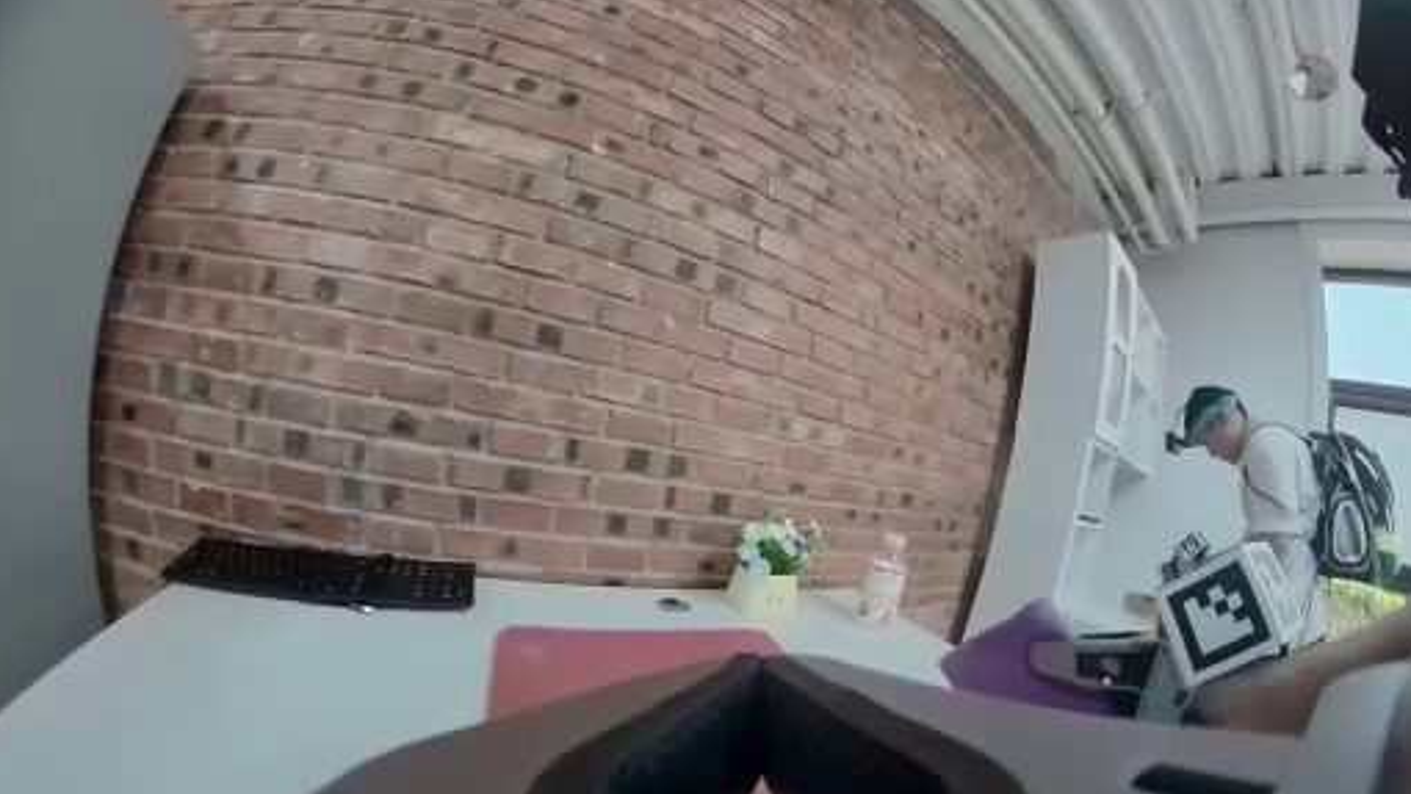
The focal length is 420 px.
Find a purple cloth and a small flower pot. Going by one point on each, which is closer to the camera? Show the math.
Purple cloth: pixel (989, 665), depth ≈ 32.4 cm
Small flower pot: pixel (759, 598), depth ≈ 70.9 cm
Comparison: 32.4 < 70.9
Answer: purple cloth
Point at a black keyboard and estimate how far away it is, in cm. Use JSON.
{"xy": [391, 576], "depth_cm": 45.1}
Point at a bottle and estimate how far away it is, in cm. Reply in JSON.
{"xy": [883, 590], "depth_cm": 73.3}
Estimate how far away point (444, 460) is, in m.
0.558
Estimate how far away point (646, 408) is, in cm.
71.0
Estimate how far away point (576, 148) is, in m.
0.574
